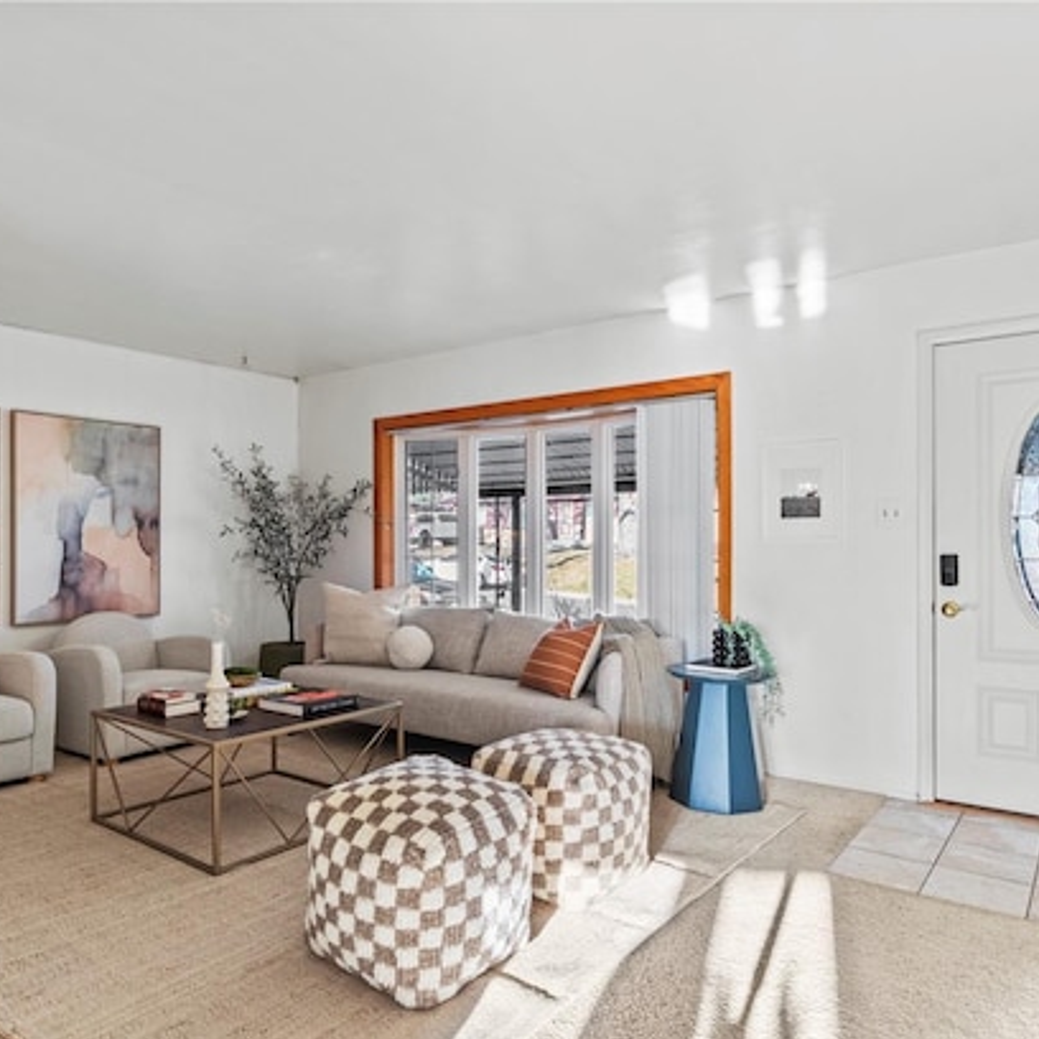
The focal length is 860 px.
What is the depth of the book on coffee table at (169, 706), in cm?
354.7
